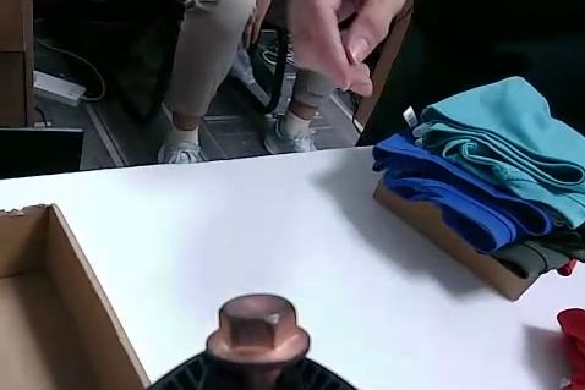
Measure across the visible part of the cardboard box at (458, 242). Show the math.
True size: about 13.8 cm
Edge pixels: (378, 185), (524, 290)
Size in pixels = sqrt((524 - 378)^2 + (290 - 185)^2) = 180 px
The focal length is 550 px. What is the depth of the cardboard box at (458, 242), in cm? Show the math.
Distance = focal length * true size / size in pixels = 550 * 13.8 / 180 = 42.2 cm
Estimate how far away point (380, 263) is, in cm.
41.4
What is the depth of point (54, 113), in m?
1.36
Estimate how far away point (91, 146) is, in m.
1.33
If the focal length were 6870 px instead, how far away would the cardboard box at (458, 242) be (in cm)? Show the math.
Distance = focal length * true size / size in pixels = 6870 * 13.8 / 180 = 526.7 cm
